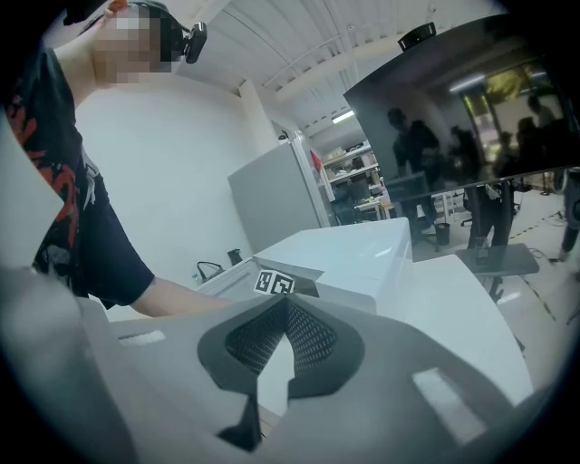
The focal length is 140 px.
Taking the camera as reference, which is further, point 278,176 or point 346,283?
point 278,176

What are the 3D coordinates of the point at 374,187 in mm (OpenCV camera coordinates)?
(1727, -817, 2469)

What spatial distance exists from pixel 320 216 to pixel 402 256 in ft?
1.636

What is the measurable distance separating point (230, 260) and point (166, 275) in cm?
41.1

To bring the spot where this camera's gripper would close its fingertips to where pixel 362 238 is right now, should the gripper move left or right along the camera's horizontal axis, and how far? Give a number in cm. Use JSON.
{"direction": "right", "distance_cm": 17.7}

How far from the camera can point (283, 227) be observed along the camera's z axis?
2.665 ft

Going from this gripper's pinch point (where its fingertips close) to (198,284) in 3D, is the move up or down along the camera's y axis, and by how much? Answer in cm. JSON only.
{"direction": "down", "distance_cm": 26.8}

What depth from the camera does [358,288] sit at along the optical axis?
15.2 centimetres

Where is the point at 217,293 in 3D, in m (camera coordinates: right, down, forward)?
(-0.216, 0.196, 0.356)

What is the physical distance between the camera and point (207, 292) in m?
0.336

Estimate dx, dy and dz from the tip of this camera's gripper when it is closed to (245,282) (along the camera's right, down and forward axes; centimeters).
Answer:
(-14.7, 13.8, 33.6)

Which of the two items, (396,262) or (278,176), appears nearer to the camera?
(396,262)

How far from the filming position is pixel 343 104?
229.6 centimetres

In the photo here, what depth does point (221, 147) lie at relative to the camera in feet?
3.311

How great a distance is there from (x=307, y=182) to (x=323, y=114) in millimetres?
3124

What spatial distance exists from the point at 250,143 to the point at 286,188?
0.971 m

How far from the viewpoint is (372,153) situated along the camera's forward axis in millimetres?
2678

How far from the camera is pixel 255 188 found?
814 millimetres

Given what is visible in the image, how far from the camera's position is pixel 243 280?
0.438 metres

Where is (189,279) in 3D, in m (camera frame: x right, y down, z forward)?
(-0.568, 0.298, 0.649)

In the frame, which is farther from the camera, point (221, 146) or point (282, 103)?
point (282, 103)

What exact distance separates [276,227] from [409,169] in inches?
31.50

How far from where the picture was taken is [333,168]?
123.69 inches

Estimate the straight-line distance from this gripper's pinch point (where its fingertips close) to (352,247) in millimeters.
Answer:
216

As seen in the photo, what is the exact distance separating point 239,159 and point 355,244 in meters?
1.255

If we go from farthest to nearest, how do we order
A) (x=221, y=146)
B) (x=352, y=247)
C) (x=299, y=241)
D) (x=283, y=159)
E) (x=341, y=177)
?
(x=341, y=177) > (x=221, y=146) > (x=283, y=159) > (x=299, y=241) > (x=352, y=247)

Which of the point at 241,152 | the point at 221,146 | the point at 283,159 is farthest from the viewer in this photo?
the point at 241,152
